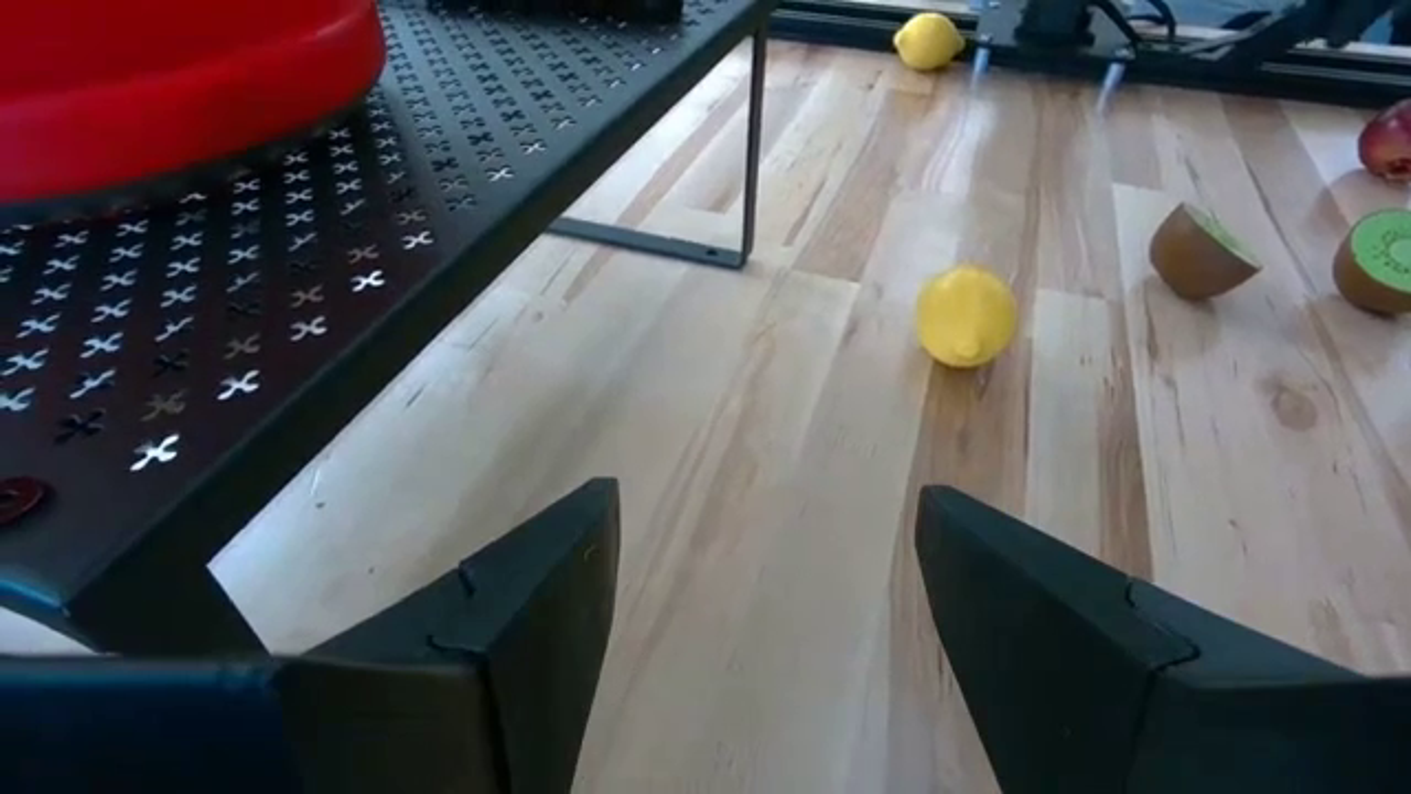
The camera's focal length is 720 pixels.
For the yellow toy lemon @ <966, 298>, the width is 4.2 cm.
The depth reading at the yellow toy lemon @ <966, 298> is 31.0 cm.
